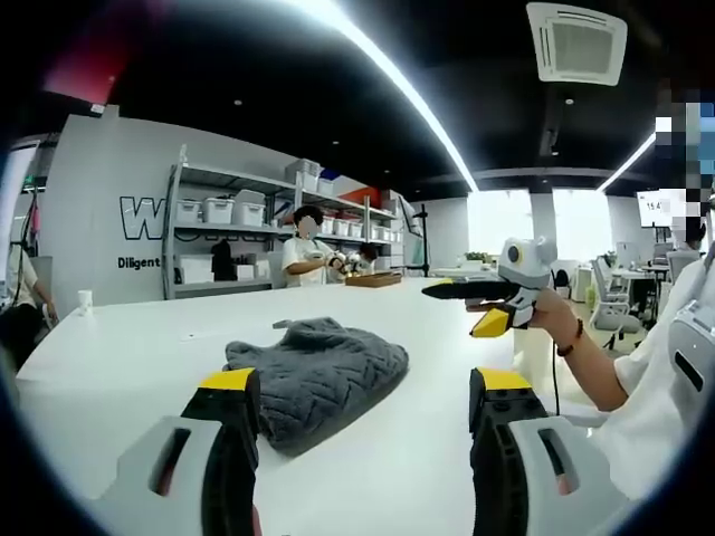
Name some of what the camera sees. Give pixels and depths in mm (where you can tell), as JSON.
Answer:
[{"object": "small cup", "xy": [85, 300]}, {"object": "grey folded towel", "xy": [318, 374], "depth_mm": 229}, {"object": "white table", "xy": [123, 353]}]

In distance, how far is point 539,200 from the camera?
14.402 ft

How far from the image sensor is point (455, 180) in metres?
5.014

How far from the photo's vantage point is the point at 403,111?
2551mm

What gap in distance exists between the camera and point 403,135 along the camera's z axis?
125.34 inches

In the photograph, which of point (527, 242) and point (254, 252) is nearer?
point (527, 242)

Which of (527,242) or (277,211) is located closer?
(527,242)

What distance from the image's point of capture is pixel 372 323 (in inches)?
24.26

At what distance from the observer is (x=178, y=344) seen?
0.362 meters

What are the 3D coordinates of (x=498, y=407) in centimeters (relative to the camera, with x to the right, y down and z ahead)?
(5.8, 5.9, 7.4)

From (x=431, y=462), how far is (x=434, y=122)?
2.913 meters

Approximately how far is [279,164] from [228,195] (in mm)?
1047

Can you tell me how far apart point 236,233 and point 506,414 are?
9.852ft

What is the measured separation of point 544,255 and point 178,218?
244.7cm

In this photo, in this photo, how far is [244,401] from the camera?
0.233 ft

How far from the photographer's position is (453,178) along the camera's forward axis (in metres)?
4.836

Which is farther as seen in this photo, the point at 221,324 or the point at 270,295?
the point at 270,295

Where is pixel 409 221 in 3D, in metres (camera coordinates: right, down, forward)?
(0.448, -0.422, 2.157)
